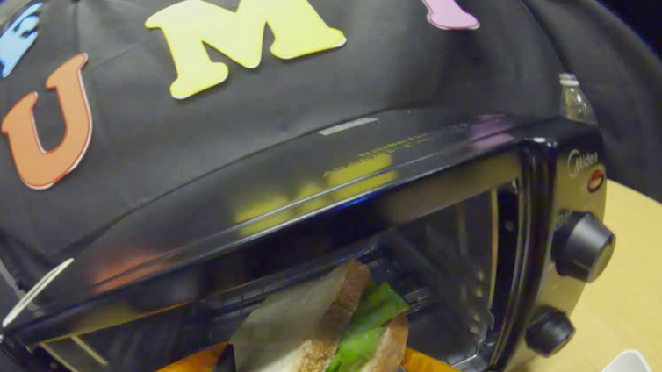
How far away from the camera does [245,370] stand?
108 millimetres

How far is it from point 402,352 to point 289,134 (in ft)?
1.425

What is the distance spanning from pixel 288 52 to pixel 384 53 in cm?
18.0

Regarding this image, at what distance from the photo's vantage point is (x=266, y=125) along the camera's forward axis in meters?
0.473

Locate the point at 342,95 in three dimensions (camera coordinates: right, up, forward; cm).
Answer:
(2.5, 18.9, 48.8)

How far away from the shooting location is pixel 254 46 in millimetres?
454

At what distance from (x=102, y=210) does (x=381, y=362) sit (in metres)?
0.562

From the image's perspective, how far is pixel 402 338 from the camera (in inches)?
4.46

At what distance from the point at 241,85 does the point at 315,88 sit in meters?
0.129

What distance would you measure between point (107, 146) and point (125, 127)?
58 millimetres

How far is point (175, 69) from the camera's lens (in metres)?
0.424

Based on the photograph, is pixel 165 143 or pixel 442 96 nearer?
pixel 165 143

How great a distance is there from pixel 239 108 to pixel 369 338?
0.456 m

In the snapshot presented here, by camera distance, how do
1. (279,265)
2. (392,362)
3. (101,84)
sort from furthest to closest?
(101,84), (392,362), (279,265)

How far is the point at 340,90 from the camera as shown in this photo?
487mm

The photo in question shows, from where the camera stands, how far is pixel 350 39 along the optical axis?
0.477 meters

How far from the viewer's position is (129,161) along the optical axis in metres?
0.417

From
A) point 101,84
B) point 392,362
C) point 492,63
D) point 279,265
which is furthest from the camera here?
point 492,63

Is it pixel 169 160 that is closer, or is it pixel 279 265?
pixel 279 265

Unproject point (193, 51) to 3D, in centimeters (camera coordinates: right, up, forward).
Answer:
(-24.1, 30.7, 42.9)

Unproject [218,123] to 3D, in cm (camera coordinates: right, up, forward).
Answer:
(-19.0, 13.2, 45.4)

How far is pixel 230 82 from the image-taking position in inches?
17.80

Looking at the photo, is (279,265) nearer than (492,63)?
Yes
